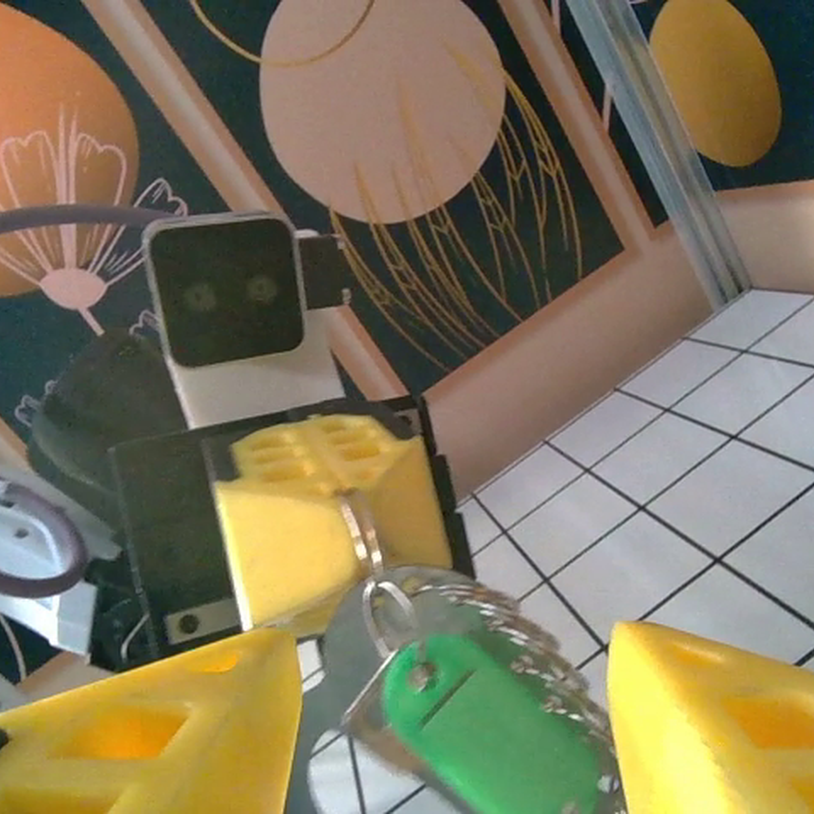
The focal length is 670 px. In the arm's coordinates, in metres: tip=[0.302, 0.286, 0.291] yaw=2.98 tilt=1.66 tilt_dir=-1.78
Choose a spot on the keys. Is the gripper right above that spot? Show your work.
Keys: at (482, 721)
Spot straight below the gripper: below the picture
Gap right in the picture ≈ -0.010 m
Gap up in the picture ≈ 0.017 m
Picture right, in the arm's axes = (cos(yaw), sin(yaw)) = (cos(2.98), sin(2.98)) = (-0.987, 0.161)
Picture up, in the arm's axes = (-sin(yaw), cos(yaw)) = (-0.161, -0.987)
Move = gap right * picture right + gap up * picture up = -0.010 * (-0.987, 0.161) + 0.017 * (-0.161, -0.987) = (0.007, -0.018) m
Goal = tip + move = (0.302, 0.286) + (0.007, -0.018) = (0.309, 0.268) m
Length of the move = sqrt(0.007^2 + (-0.018)^2) = 0.019 m
Lined up (within 0.02 m)? 0.019 < 0.02, so yes
